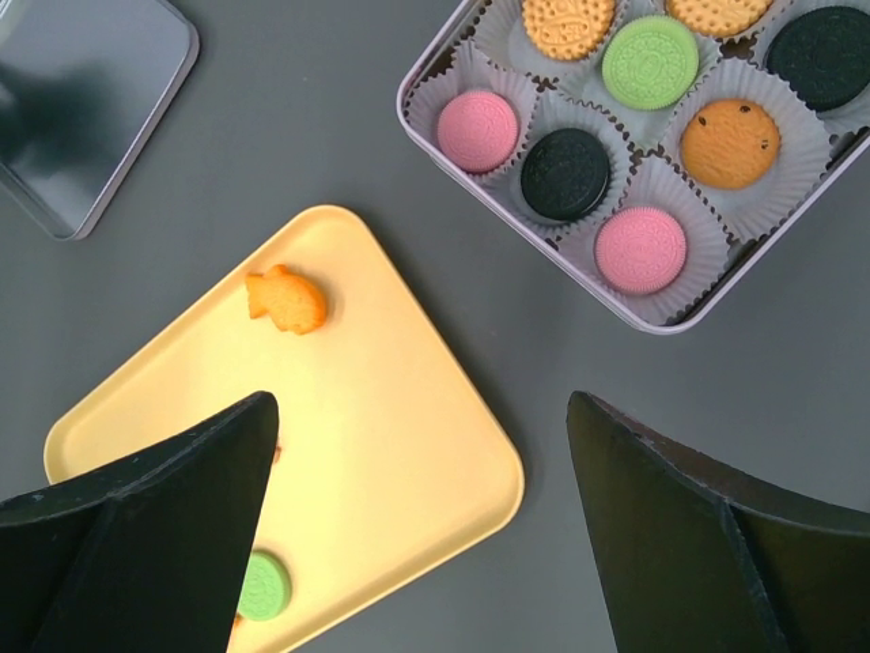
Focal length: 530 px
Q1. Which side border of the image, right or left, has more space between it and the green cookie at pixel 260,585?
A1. right

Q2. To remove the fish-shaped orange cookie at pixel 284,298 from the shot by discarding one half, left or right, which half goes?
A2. left

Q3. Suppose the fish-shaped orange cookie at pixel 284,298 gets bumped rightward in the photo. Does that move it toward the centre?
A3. yes

